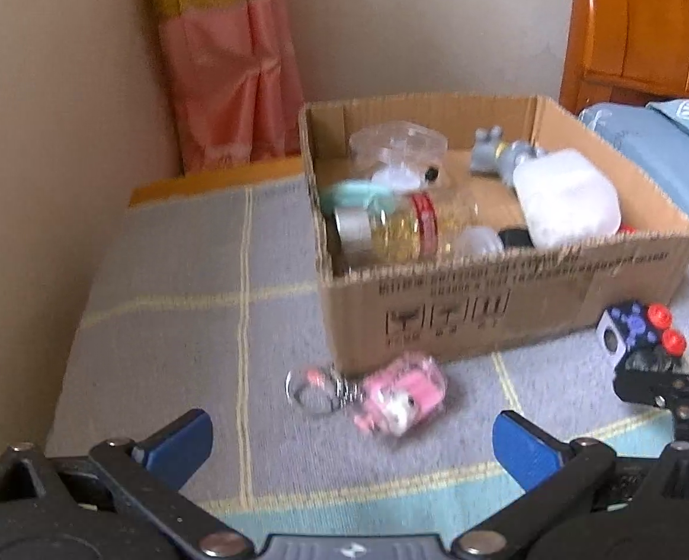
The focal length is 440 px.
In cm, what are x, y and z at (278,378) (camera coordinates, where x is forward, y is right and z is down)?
(25.3, -3.9, 5.7)

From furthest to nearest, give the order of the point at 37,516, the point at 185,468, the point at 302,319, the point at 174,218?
1. the point at 174,218
2. the point at 302,319
3. the point at 185,468
4. the point at 37,516

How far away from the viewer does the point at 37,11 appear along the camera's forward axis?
0.976ft

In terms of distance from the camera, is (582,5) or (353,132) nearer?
(353,132)

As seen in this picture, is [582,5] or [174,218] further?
[582,5]

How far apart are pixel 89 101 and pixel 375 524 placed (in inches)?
20.61

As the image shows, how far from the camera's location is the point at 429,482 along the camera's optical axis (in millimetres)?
201

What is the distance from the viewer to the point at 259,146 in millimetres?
763

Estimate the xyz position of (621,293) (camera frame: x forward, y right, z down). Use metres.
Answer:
(0.239, 0.174, 0.006)

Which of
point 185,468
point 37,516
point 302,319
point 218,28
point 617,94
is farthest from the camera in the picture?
point 617,94

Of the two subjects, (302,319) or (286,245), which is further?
(286,245)

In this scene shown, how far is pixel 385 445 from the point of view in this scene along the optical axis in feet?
0.716

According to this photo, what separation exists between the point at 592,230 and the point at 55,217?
456 mm

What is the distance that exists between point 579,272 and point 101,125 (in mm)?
534

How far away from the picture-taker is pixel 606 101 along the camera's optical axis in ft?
2.886

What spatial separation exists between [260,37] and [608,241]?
0.648 meters

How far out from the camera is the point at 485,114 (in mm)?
404

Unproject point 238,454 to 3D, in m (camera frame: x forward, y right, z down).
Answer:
(0.218, -0.057, 0.092)

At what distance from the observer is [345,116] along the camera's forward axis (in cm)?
38.9

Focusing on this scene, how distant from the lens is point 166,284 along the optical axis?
0.314 meters

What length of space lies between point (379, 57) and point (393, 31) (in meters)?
0.077

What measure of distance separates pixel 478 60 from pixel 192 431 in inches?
44.98

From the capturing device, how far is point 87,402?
237 mm
